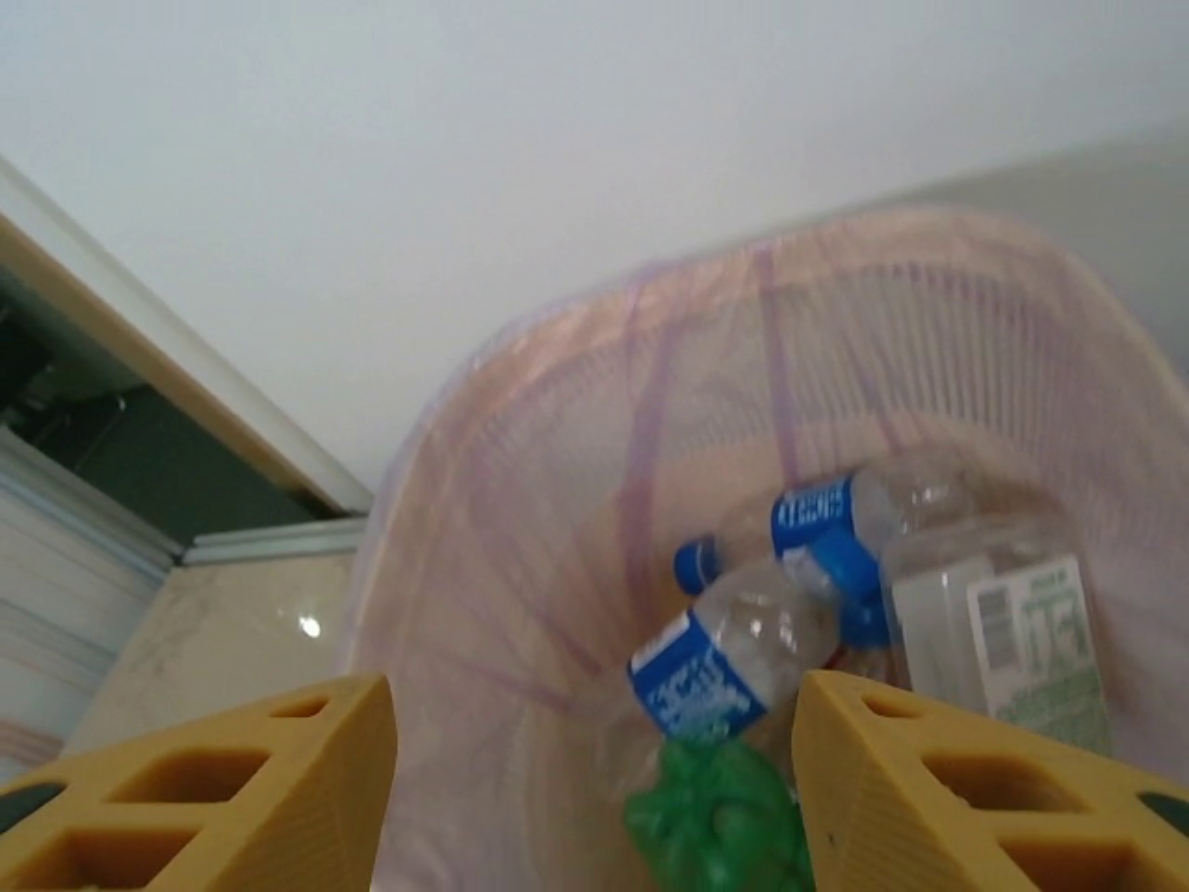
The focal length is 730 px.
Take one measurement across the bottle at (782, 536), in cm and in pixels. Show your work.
True size ~ 15.9 cm
Edge pixels: (675, 569), (970, 479)
Apparent size = sqrt((970 - 675)**2 + (569 - 479)**2) = 308 px
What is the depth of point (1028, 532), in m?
0.278
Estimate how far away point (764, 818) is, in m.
0.254
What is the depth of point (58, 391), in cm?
362.3
